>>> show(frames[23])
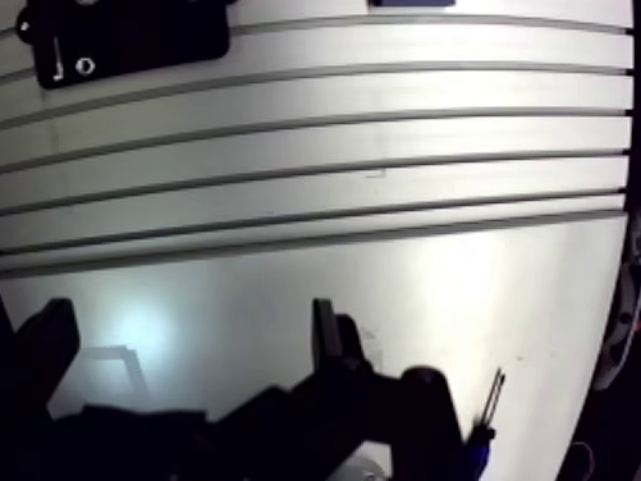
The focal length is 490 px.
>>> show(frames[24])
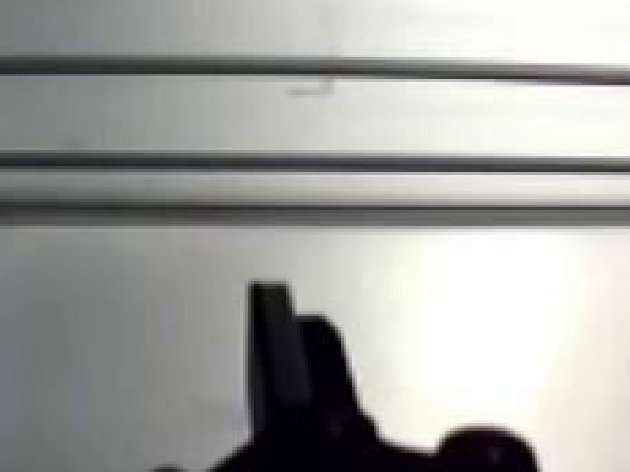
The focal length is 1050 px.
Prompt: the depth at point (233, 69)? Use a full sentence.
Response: The estimated depth of point (233, 69) from the camera is 0.503 meters.

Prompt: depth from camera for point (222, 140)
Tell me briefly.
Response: Along the camera's viewing axis, point (222, 140) is 0.516 meters out.

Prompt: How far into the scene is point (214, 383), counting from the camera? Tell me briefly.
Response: Point (214, 383) appears at a camera distance of 0.566 meters.

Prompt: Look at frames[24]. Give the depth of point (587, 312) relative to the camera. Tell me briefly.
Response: Point (587, 312) has a depth from the camera of 0.582 meters.

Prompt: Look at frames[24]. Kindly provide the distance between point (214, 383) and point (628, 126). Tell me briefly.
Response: Straight-line distance, point (214, 383) to point (628, 126): 0.264 meters.

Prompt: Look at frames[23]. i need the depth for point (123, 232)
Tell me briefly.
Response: In camera coordinates, point (123, 232) has a depth of 0.507 meters.

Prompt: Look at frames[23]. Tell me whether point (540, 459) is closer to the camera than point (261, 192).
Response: no

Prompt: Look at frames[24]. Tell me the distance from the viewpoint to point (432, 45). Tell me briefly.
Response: The photo places point (432, 45) at a depth of 0.509 meters.

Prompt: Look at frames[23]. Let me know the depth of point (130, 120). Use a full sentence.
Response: Relative to the camera, point (130, 120) sits at a depth of 0.462 meters.

